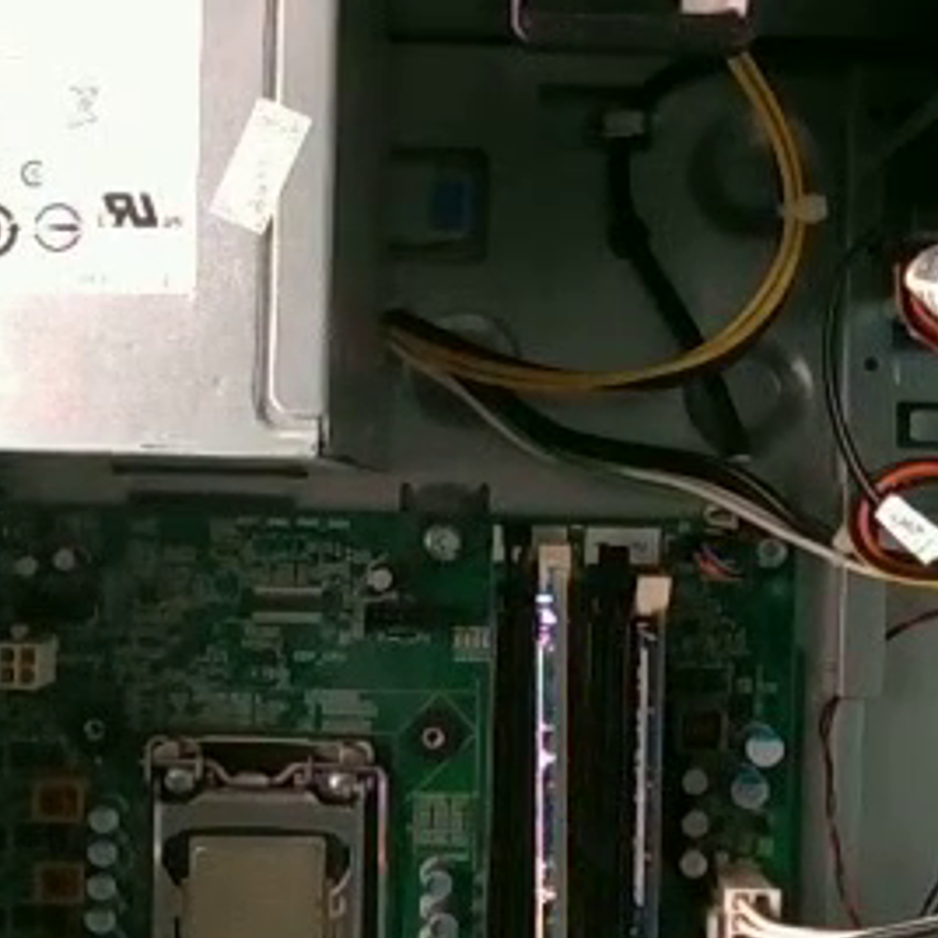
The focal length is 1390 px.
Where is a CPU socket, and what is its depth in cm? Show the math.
Position in the image: (260, 824)
Opposite edges: (155, 897), (365, 897)
Size in pixels = 365 − 155 = 210 px
Actual size ≈ 4.6 cm
Distance from the camera = focal length × actual size ÷ size in pixels = 1390 × 4.6 ÷ 210 = 30.4 cm
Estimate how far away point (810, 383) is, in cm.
31.9
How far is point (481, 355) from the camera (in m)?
0.29
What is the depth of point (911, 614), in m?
0.32
